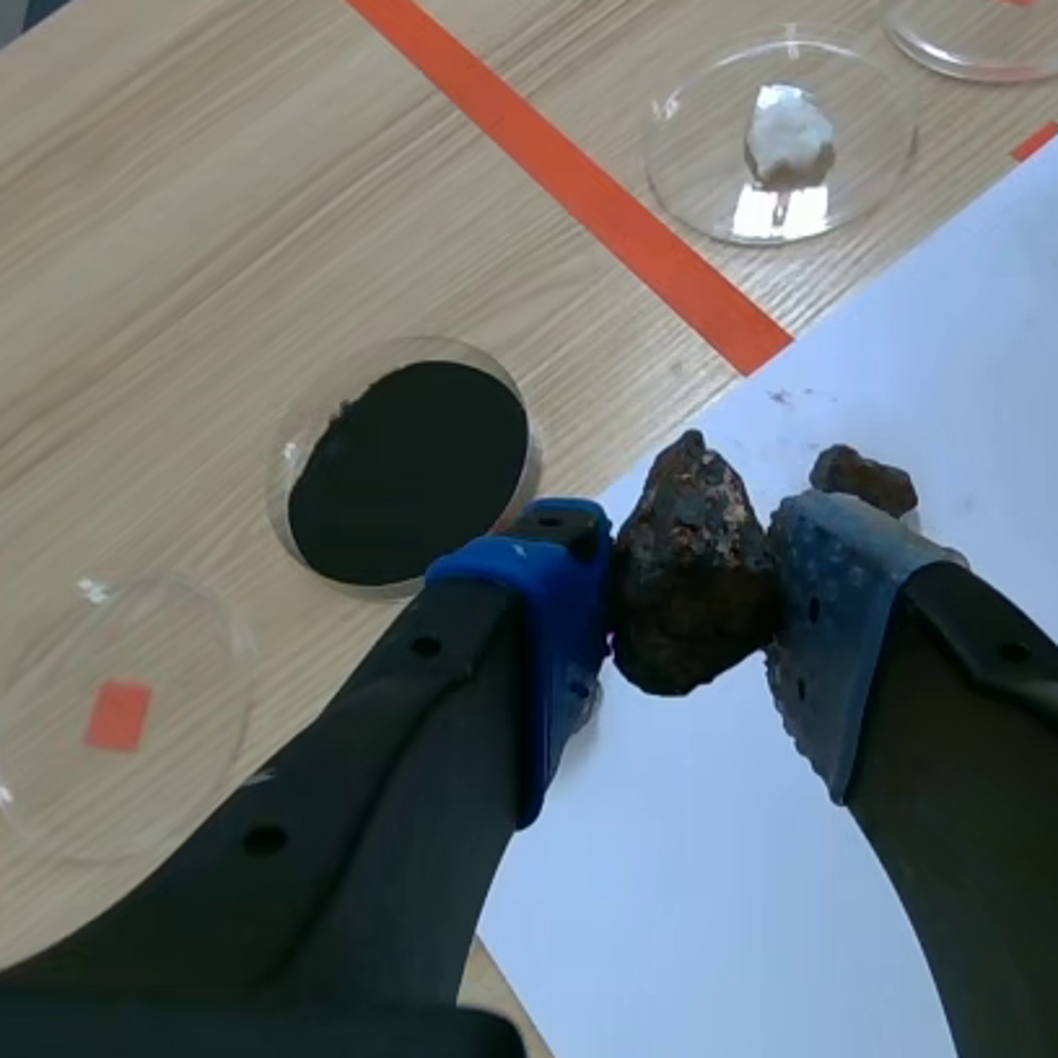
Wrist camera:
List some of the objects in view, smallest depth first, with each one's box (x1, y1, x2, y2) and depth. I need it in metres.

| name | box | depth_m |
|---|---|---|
| clear petri dish | [267, 337, 542, 599] | 0.325 |
| white rock | [747, 86, 835, 184] | 0.334 |
| clear petri dish | [643, 23, 915, 246] | 0.351 |

